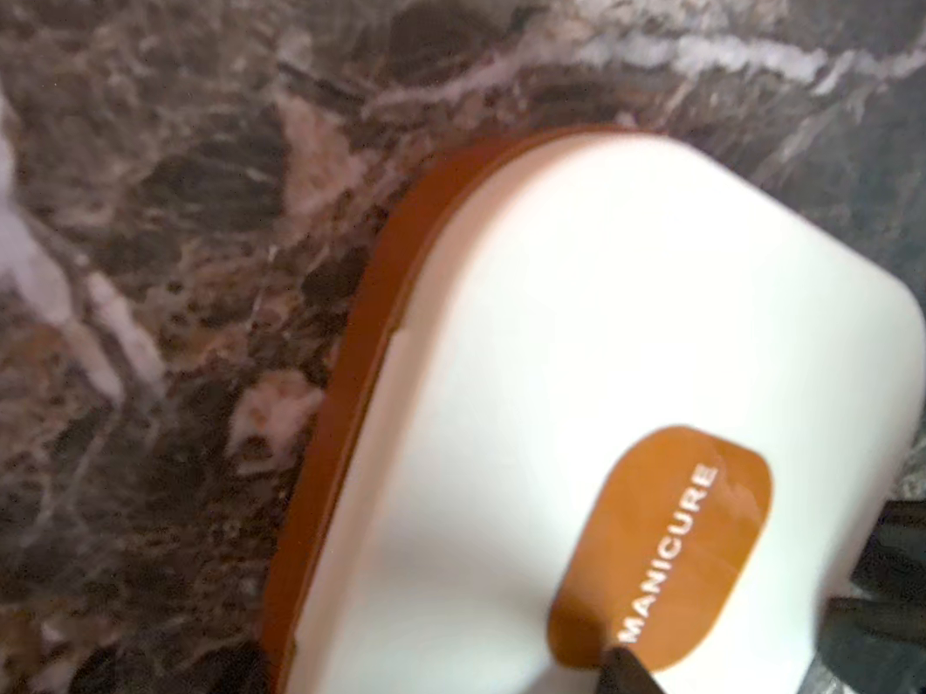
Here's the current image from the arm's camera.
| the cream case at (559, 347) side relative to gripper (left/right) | right |
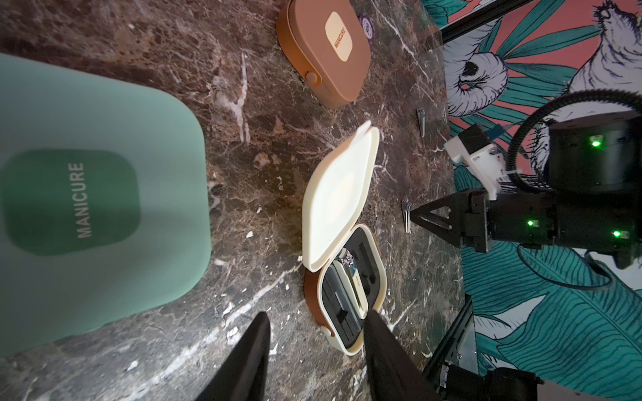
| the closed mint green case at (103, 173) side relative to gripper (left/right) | left |
